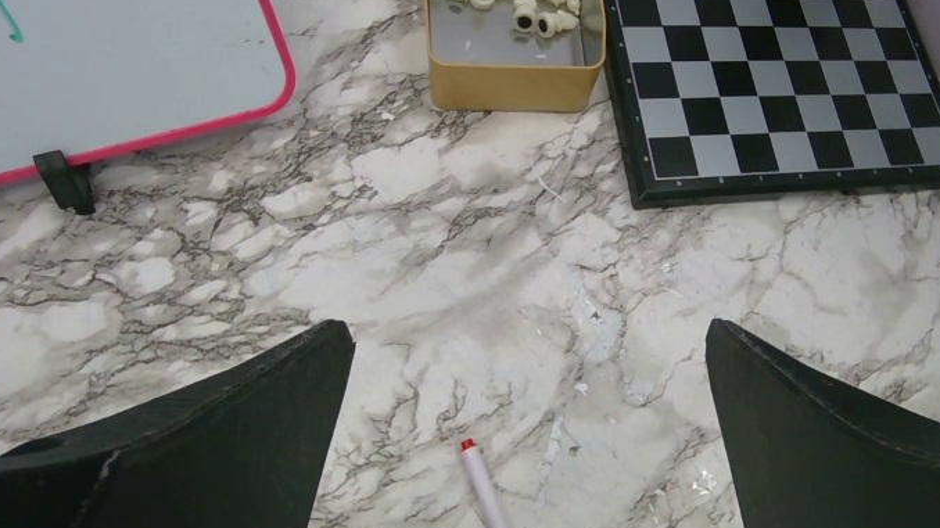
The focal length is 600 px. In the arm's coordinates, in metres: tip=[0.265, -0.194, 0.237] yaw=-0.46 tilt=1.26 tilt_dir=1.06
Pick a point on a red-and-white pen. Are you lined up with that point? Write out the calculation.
Red-and-white pen: pixel (470, 453)
Going straight down, the gripper lands at: (474, 430)
Offset right in the image ≈ -0.002 m
Offset up in the image ≈ -0.013 m
Image right, in the arm's axes = (cos(yaw), sin(yaw)) = (cos(-0.46), sin(-0.46)) = (0.896, -0.444)
Image up, in the arm's axes = (-sin(yaw), cos(yaw)) = (0.444, 0.896)
Move = offset right · image right + offset up · image up = -0.002 · (0.896, -0.444) + (-0.013) · (0.444, 0.896) = (-0.008, -0.011) m
Target = tip + move = (0.265, -0.194) + (-0.008, -0.011) = (0.257, -0.205) m
Distance to move = √((-0.008)² + (-0.011)²) = 0.014 m
Lined up (within 0.02 m)? 0.014 < 0.02, so yes
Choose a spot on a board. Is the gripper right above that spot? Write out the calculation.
Board: pixel (777, 93)
Going straight down, the gripper lands at: (474, 430)
Offset right in the image ≈ 0.215 m
Offset up in the image ≈ 0.246 m
Image right, in the arm's axes = (cos(yaw), sin(yaw)) = (cos(-0.46), sin(-0.46)) = (0.896, -0.444)
Image up, in the arm's axes = (-sin(yaw), cos(yaw)) = (0.444, 0.896)
Move = offset right · image right + offset up · image up = 0.215 · (0.896, -0.444) + 0.246 · (0.444, 0.896) = (0.302, 0.125) m
Target = tip + move = (0.265, -0.194) + (0.302, 0.125) = (0.567, -0.069) m
Distance to move = √(0.302² + 0.125²) = 0.327 m
Lined up (within 0.02 m)? 0.327 ≥ 0.02, so no
